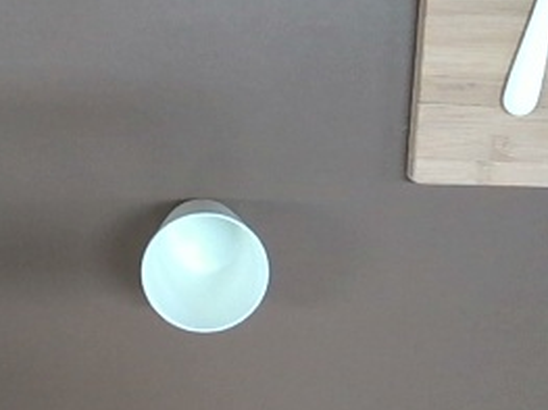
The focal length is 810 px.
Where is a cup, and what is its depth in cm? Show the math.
Location: (205, 263)
Opposite edges: (160, 314), (247, 227)
Apparent size = sqrt((247 - 160)^2 + (314 - 227)^2) = 123 px
Actual size: about 8.4 cm
Depth = focal length * actual size / apparent size = 810 * 8.4 / 123 = 55.3 cm
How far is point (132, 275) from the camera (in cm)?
57.5
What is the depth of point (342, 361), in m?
0.59
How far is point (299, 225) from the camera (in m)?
0.57
